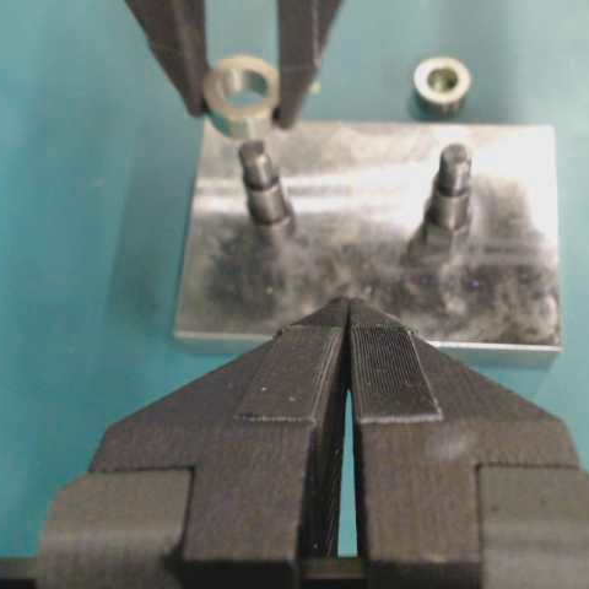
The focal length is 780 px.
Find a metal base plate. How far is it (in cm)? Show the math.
Position in the image: (482, 295)
Edge pixels: (187, 235), (555, 244)
Size in the image = √((555 - 187)² + (244 - 235)²) = 368 px
True size ≈ 14.6 cm
Distance from the camera = focal length × true size / size in the image = 780 × 14.6 / 368 = 30.9 cm
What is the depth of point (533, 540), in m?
0.072
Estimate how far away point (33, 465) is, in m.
0.302
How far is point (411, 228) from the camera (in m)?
0.311
